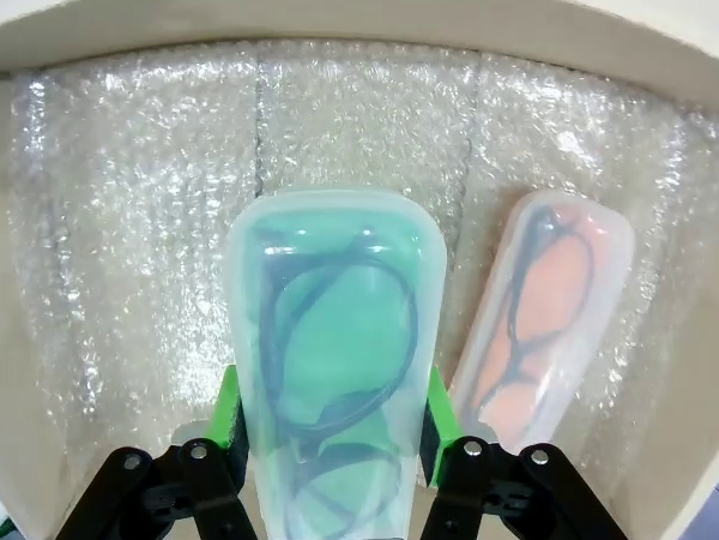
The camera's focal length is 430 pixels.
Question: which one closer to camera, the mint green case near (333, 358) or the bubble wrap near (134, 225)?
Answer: the mint green case

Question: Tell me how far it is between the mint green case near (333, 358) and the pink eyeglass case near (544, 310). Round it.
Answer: 5 inches

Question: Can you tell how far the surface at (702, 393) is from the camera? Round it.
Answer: 6 inches

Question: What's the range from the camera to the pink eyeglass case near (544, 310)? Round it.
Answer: 7 inches

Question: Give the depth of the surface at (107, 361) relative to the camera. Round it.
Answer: 9 inches

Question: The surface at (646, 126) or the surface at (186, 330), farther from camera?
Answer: the surface at (186, 330)

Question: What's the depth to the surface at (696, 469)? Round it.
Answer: 6 inches

